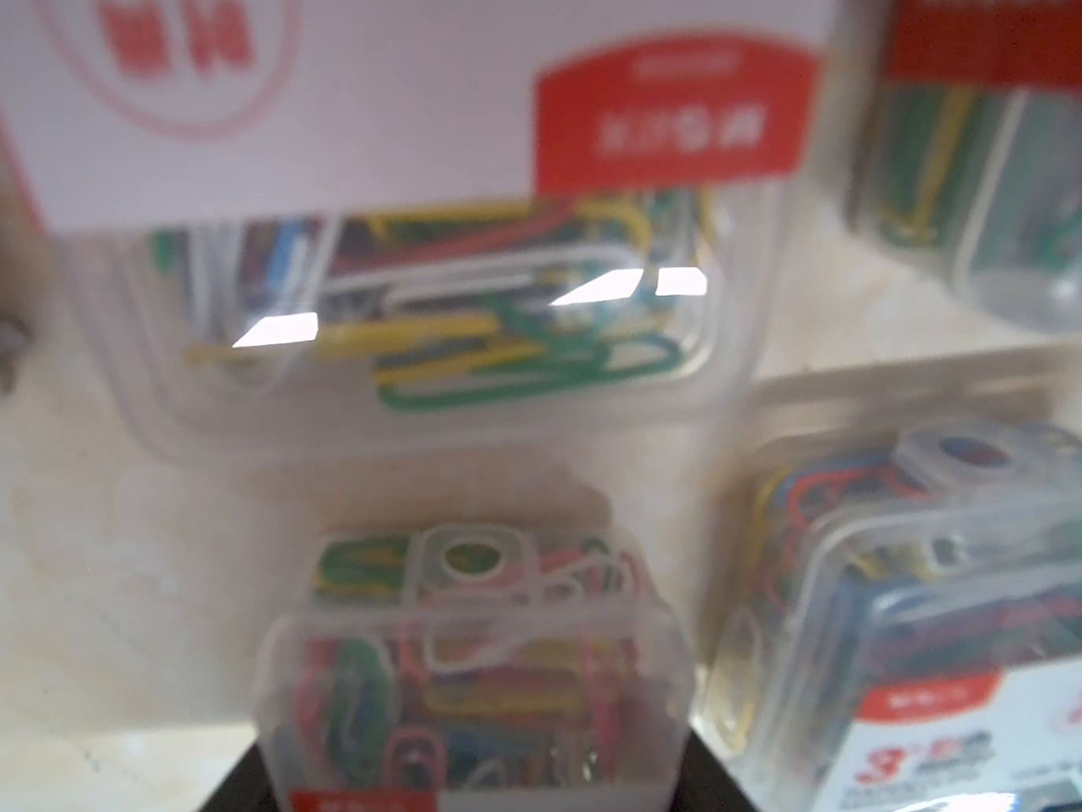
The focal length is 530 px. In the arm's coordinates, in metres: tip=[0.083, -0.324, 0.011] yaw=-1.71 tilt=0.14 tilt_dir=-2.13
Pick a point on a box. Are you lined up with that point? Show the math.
Box: pixel (1038, 168)
Going straight down, the gripper lands at: (470, 681)
Offset right in the picture ≈ 0.044 m
Offset up in the picture ≈ 0.086 m
Picture right, in the arm's axes = (cos(yaw), sin(yaw)) = (cos(-1.71), sin(-1.71)) = (-0.139, -0.990)
Picture up, in the arm's axes = (-sin(yaw), cos(yaw)) = (0.990, -0.139)
Move = offset right × picture right + offset up × picture up = 0.044 × (-0.139, -0.990) + 0.086 × (0.990, -0.139) = (0.079, -0.056) m
Goal = tip + move = (0.083, -0.324) + (0.079, -0.056) = (0.162, -0.380) m
Distance to move = √(0.079² + (-0.056)²) = 0.097 m
Lined up (within 0.02 m)? 0.097 ≥ 0.02, so no
